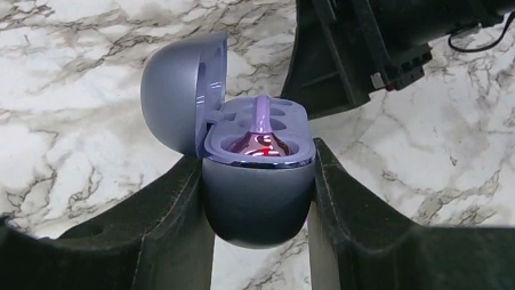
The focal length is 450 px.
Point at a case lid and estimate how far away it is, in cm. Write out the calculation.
Pixel: (184, 75)
Edges: (183, 39), (183, 154)
Size in the image = 154 - 39 = 115 px
Actual size ≈ 3.5 cm
Distance = focal length × actual size / size in the image = 450 × 3.5 / 115 = 13.7 cm
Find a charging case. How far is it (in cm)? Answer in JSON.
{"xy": [258, 195], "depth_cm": 9.5}
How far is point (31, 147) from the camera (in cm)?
29.6
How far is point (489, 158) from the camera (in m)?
0.406
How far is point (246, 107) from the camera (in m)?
0.135
